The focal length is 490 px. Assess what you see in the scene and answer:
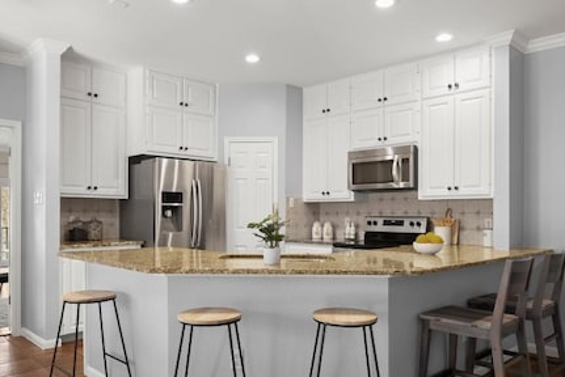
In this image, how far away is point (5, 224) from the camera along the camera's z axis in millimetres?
10638

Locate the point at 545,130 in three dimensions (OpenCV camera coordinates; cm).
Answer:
(217, -48, 420)

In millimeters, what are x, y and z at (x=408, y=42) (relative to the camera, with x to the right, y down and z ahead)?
(1069, -1243, 4319)

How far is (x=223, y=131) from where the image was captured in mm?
5574

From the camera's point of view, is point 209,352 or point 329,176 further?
point 329,176

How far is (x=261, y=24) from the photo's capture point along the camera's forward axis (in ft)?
12.8

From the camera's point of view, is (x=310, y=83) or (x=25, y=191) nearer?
(x=25, y=191)

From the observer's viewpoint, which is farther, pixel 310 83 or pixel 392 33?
pixel 310 83

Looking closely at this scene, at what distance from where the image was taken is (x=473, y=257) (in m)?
3.29

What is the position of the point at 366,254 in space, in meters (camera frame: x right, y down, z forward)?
(0.57, 0.45, 3.38)

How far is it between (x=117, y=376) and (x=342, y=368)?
1470 mm

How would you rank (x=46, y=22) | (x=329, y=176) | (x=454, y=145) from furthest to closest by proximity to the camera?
(x=329, y=176) > (x=454, y=145) > (x=46, y=22)

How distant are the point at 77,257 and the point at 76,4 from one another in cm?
178

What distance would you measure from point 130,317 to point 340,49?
291cm

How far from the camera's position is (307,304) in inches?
107

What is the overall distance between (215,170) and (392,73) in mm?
2076

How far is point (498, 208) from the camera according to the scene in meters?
4.15

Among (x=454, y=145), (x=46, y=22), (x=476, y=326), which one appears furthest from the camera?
(x=454, y=145)

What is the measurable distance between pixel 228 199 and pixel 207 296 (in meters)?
2.85

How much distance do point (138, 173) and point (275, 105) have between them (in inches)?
67.1

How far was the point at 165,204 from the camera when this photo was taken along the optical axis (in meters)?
4.88

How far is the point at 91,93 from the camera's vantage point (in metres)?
4.80

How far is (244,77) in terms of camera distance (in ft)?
17.6
